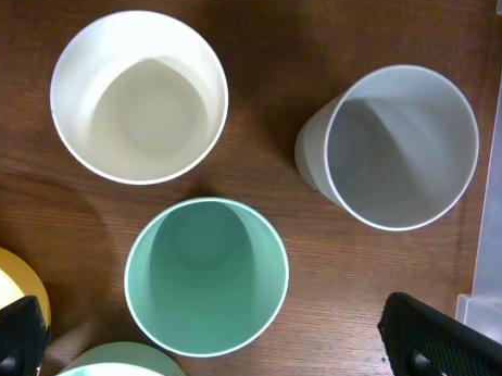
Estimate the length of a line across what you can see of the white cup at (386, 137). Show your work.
Physical size ≈ 7.7 cm
Edges: (335, 99), (462, 194)
Size in the image = √((462 - 335)² + (194 - 99)²) = 159 px
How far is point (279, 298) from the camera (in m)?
0.169
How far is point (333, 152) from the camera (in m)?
0.246
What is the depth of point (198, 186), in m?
0.245
